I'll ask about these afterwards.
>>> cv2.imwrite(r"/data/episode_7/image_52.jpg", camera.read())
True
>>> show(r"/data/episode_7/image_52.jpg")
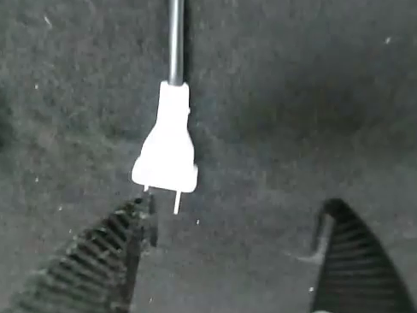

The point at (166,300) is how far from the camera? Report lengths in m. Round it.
0.21 m
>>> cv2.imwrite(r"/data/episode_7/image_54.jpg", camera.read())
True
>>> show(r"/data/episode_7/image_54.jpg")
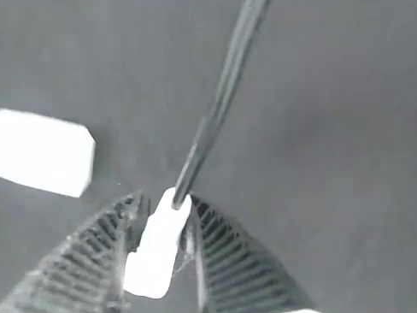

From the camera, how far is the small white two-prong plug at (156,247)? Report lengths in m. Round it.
0.12 m
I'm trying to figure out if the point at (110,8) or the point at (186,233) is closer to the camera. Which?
The point at (186,233)
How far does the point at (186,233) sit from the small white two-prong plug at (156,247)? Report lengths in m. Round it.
0.01 m
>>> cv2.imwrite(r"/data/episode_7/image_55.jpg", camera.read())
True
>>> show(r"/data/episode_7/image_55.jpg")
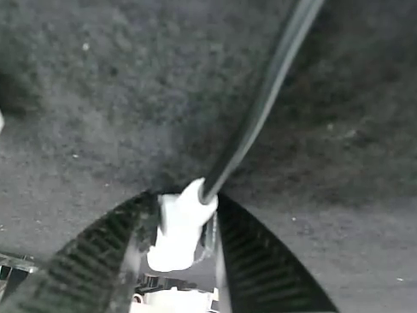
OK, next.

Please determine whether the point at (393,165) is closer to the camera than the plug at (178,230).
Yes
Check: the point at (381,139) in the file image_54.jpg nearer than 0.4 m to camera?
Yes
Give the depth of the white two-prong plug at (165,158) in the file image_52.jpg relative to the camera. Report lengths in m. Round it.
0.14 m
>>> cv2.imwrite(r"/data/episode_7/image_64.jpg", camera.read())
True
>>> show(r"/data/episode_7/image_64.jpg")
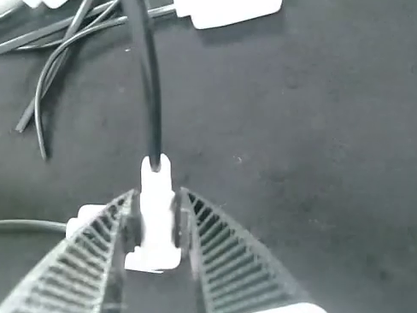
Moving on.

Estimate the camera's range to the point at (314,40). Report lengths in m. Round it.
0.21 m
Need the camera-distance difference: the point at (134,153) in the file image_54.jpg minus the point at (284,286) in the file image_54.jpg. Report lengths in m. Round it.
0.11 m
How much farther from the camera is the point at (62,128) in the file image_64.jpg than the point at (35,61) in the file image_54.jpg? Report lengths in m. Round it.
0.03 m
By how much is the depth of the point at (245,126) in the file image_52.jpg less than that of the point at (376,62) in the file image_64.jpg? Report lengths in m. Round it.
0.07 m
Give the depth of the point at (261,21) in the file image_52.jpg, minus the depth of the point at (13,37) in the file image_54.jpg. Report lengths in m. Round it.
-0.06 m
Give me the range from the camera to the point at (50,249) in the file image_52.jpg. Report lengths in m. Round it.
0.19 m
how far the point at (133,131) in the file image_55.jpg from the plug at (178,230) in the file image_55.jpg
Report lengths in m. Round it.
0.04 m
